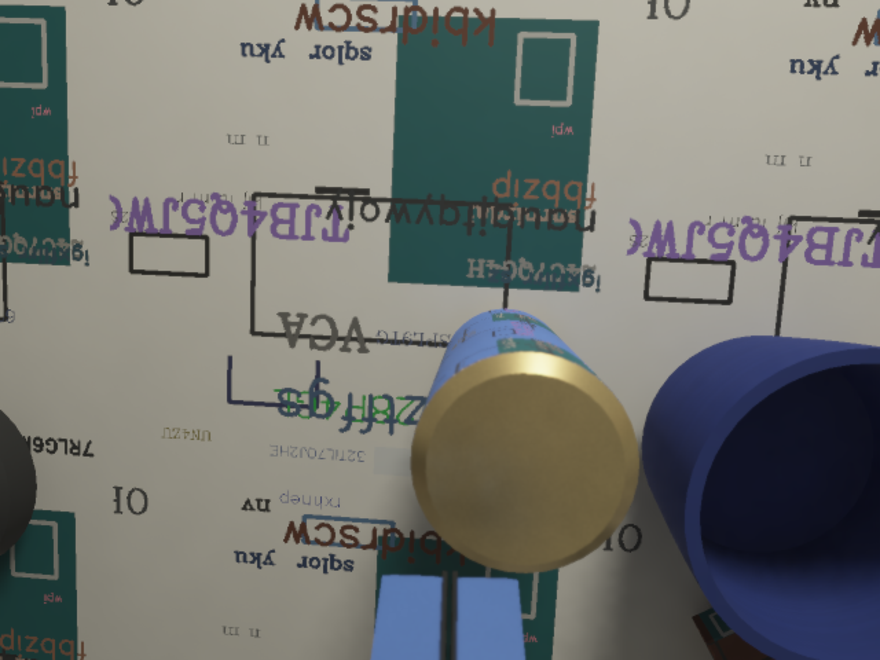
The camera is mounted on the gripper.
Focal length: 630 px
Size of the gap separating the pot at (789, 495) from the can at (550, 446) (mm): 33 millimeters
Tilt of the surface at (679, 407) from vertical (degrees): 4°
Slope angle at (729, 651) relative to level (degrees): 0°
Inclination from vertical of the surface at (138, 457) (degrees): 90°
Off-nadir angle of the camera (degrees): 7°
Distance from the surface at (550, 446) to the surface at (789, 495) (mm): 180 millimeters
